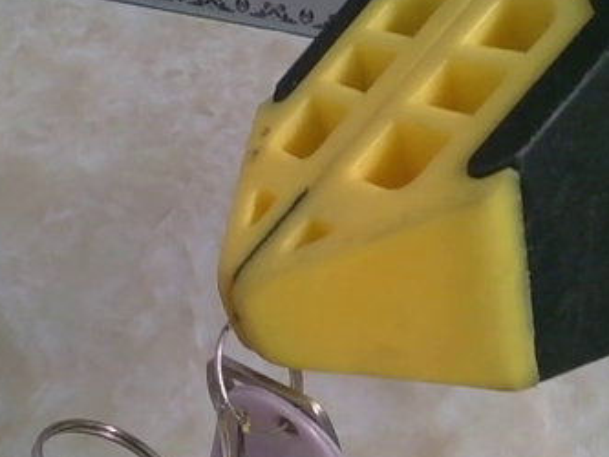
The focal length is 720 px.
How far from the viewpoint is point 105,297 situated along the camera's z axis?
0.38 meters

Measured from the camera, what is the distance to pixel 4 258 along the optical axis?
39.1 centimetres

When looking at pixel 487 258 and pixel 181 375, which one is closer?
pixel 487 258

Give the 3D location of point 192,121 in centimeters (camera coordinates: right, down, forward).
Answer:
(-7.7, -7.3, 49.5)

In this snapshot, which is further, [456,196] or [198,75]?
[198,75]

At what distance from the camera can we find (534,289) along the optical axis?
9.2 cm

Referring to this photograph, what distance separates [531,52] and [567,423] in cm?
32.0

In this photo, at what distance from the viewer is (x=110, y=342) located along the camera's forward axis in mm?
364

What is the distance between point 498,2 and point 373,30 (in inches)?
0.81

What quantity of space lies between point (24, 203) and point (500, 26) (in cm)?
37.5

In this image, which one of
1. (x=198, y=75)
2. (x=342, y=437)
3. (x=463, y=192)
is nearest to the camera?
(x=463, y=192)

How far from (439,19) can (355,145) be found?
0.02 metres

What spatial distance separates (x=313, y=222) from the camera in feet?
0.31

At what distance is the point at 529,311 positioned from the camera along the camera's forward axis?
9.3 centimetres

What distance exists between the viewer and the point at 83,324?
37.0 cm

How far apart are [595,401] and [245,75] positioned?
321 millimetres

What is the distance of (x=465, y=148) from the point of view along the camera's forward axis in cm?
8.8

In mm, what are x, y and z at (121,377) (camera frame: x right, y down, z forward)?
(-92, 75, 351)

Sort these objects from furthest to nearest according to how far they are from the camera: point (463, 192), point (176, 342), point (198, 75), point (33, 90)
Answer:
point (198, 75)
point (33, 90)
point (176, 342)
point (463, 192)

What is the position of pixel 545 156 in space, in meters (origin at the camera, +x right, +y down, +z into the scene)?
(0.027, -0.008, 0.084)

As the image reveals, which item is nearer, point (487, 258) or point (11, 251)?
point (487, 258)

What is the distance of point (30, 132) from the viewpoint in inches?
18.34

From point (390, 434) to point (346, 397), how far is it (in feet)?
0.09
